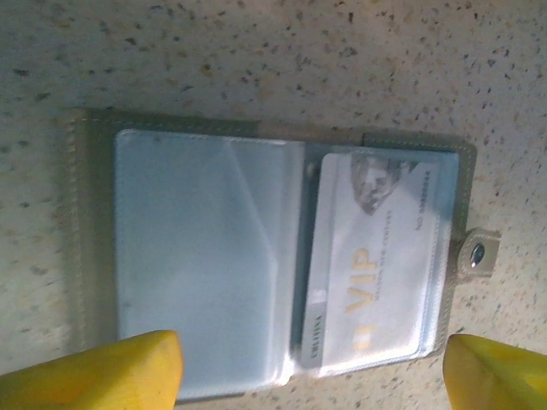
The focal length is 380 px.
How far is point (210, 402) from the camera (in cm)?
14.8
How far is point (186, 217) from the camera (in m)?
0.13
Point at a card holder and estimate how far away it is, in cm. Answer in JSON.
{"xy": [192, 212], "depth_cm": 12.6}
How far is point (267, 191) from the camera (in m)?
0.13
